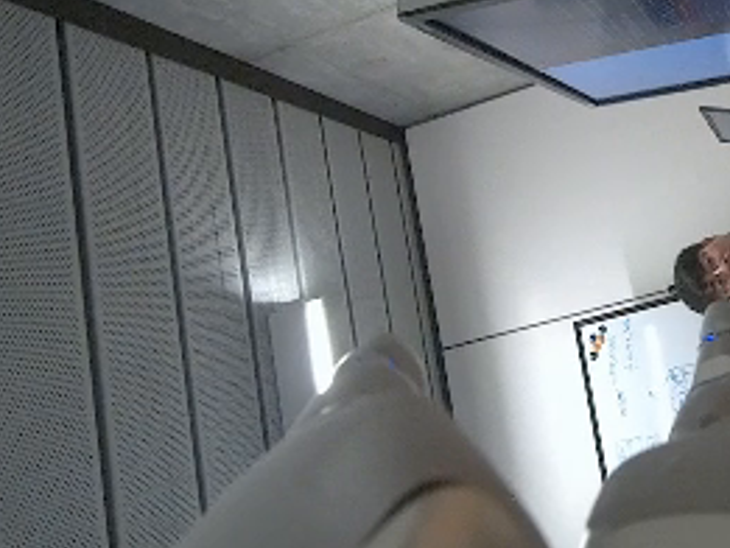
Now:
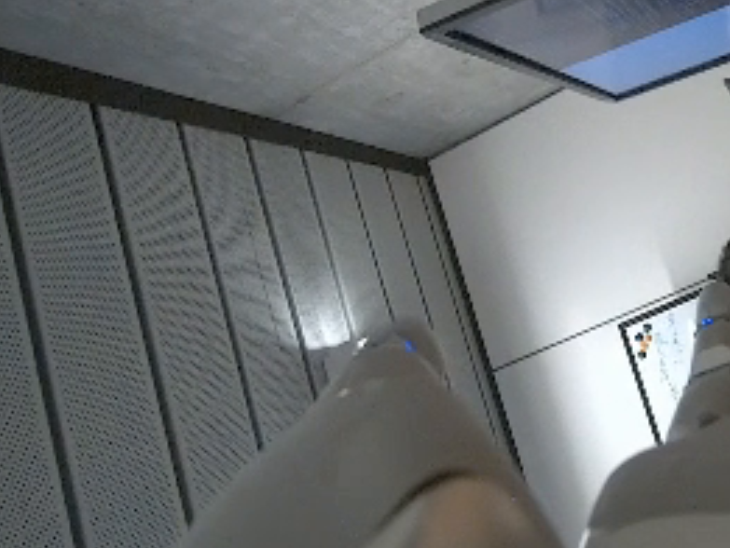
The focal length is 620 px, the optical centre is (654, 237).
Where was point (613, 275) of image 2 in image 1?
[576, 272]
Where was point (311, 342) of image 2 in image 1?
[258, 296]
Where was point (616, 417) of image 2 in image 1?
[563, 414]
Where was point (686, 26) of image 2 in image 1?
[670, 48]
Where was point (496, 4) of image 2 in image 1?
[485, 0]
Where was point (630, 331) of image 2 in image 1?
[585, 330]
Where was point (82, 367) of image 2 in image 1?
[11, 290]
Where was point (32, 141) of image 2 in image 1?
out of view
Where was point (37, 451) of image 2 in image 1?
out of view
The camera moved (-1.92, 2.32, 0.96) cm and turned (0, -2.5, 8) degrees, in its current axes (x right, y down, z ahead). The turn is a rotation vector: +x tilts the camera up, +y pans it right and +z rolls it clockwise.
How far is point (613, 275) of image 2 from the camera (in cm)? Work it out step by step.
Same point in image 1: (576, 272)
Lens distortion: small
With the camera's turn undone = (576, 272) rotated by (0, 2.5, -8) degrees = (609, 280)
Shift in y = 280 - 275 = 5 px, too small to triangulate
Estimated depth ≈ 242.8 cm
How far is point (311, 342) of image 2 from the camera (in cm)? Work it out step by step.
Same point in image 1: (258, 296)
Lens distortion: small, but non-square pixels can throw off triangulation
Estimated depth ≈ 176.8 cm
